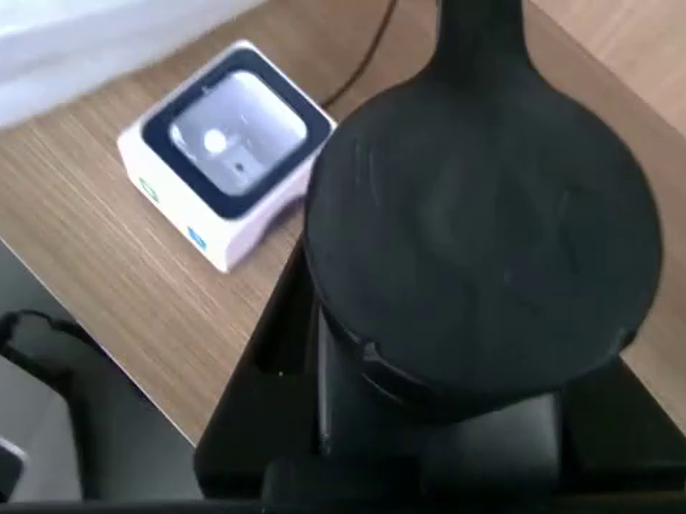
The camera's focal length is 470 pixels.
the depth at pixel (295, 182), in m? 0.306m
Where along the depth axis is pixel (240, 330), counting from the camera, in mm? 316mm
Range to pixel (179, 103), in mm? 306mm
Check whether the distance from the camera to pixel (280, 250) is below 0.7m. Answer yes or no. Yes
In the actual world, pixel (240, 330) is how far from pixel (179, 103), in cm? 15.5cm
